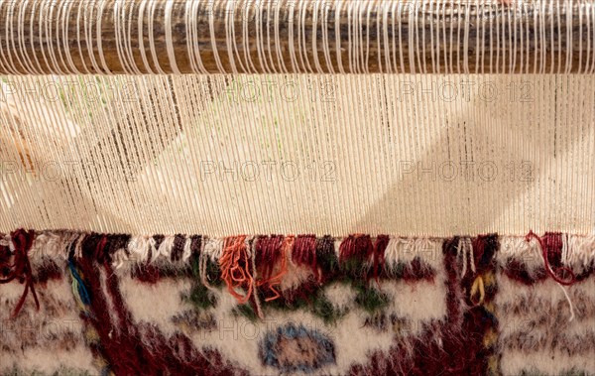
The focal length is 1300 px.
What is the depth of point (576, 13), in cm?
135.5
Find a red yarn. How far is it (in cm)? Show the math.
Position in the image: (554, 254)
Endpoints: (532, 230), (568, 285)
Apparent span = √((568 - 532)² + (285 - 230)²) = 66 px
Physical span ≈ 7.9 cm
Distance = focal length × physical span / apparent span = 1300 × 7.9 / 66 = 155.6 cm
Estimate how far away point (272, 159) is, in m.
1.568
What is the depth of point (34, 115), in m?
1.581
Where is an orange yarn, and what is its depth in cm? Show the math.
Position in the image: (236, 267)
Endpoints: (232, 236), (242, 304)
Apparent span = √((242 - 232)² + (304 - 236)²) = 69 px
Physical span ≈ 8.6 cm
Distance = focal length × physical span / apparent span = 1300 × 8.6 / 69 = 162.0 cm
